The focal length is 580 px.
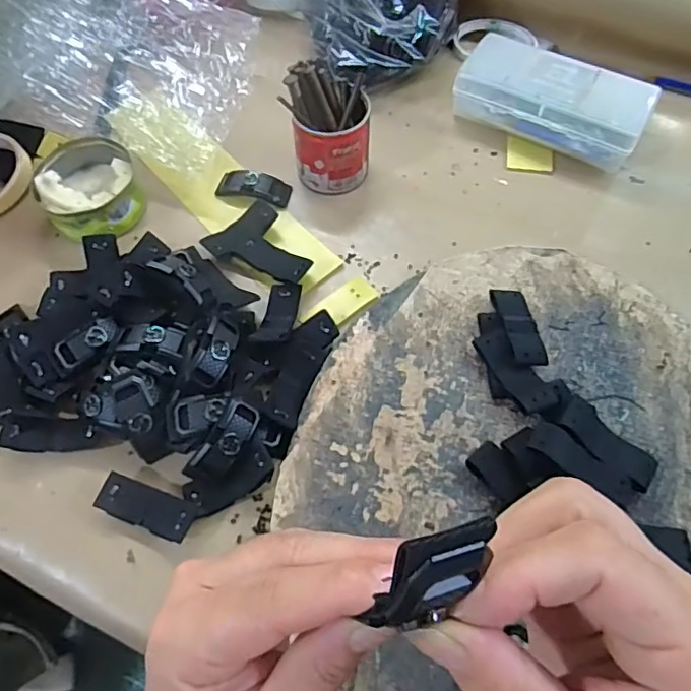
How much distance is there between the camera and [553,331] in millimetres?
429

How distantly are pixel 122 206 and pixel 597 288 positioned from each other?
0.389m

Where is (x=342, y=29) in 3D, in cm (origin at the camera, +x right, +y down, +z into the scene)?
(-0.2, -30.4, 54.2)

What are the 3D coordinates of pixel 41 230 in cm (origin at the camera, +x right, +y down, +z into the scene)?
(-26.9, -10.2, 49.8)

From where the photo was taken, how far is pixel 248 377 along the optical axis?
1.331ft

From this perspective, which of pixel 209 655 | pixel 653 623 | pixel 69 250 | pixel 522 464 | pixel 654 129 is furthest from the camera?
pixel 654 129

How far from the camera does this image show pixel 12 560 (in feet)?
1.251

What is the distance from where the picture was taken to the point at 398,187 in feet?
1.694

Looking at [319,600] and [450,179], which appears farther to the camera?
[450,179]

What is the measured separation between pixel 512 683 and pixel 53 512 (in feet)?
1.093

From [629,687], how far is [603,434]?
9.28 inches

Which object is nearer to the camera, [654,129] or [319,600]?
[319,600]

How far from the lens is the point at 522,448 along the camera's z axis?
0.368 metres

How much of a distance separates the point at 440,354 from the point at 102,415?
23.9 centimetres

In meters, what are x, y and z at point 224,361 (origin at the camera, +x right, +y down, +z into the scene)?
(-0.083, 0.011, 0.395)

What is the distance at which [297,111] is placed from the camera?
467 millimetres

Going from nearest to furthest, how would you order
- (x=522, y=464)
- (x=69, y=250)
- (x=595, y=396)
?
(x=522, y=464)
(x=595, y=396)
(x=69, y=250)

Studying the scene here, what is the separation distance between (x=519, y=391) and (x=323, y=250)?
19.5 cm

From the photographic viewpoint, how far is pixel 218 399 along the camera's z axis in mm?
383

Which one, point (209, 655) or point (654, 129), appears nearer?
point (209, 655)

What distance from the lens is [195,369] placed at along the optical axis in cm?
38.5

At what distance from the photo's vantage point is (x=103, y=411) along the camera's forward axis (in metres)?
0.387

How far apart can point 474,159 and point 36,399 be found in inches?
16.49
